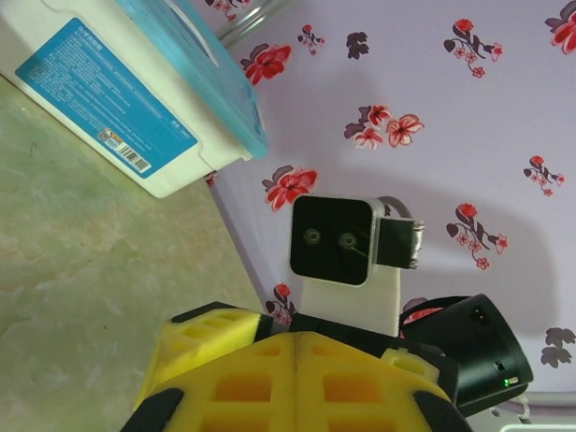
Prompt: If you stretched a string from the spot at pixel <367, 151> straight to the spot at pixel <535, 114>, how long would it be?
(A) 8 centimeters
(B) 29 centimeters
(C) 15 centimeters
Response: B

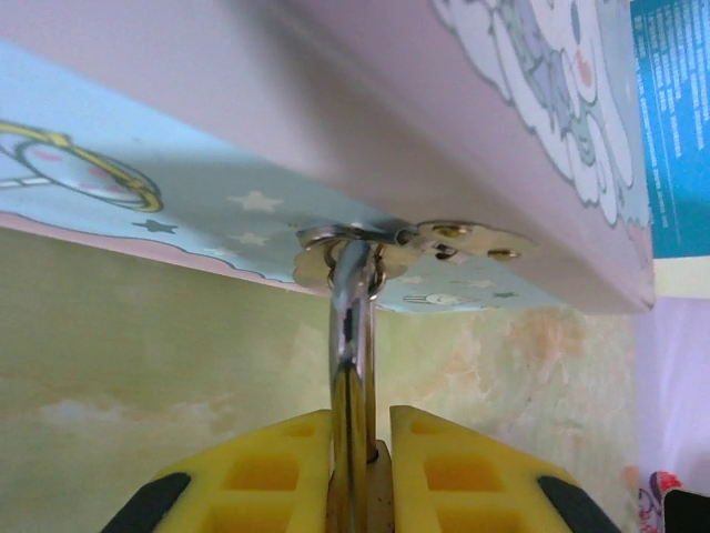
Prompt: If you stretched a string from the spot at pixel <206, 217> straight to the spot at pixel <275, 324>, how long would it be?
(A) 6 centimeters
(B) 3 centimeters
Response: A

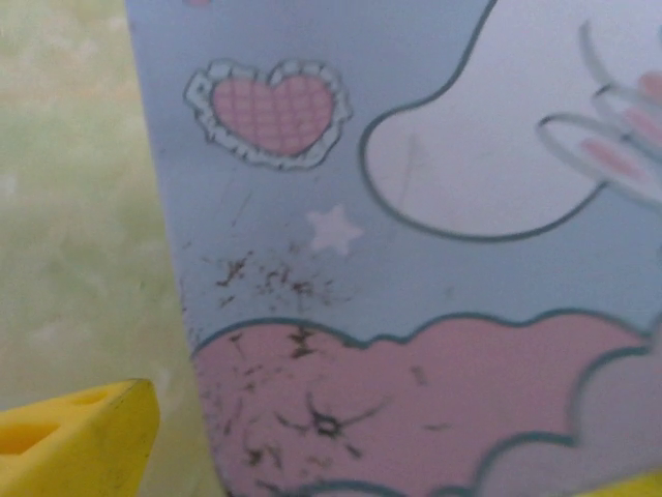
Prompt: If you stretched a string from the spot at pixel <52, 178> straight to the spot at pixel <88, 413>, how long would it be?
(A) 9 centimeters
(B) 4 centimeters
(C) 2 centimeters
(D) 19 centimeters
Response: A

